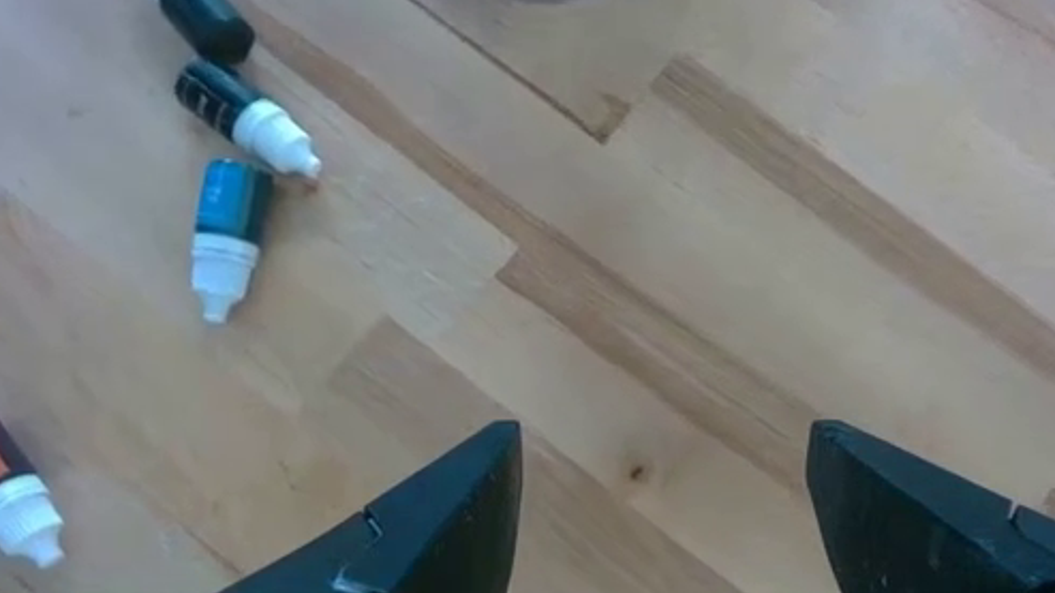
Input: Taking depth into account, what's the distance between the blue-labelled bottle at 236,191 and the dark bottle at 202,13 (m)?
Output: From the blue-labelled bottle at 236,191 to the dark bottle at 202,13 it is 0.060 m.
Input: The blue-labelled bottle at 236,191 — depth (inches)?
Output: In camera coordinates, the blue-labelled bottle at 236,191 has a depth of 8.2 in.
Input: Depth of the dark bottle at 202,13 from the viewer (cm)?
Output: Relative to the camera, the dark bottle at 202,13 sits at a depth of 21.6 cm.
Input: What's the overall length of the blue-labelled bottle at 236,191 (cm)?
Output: The estimate for the length of the blue-labelled bottle at 236,191 is 4.8 cm.
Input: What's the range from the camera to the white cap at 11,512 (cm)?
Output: The white cap at 11,512 has a depth from the camera of 19.3 cm.
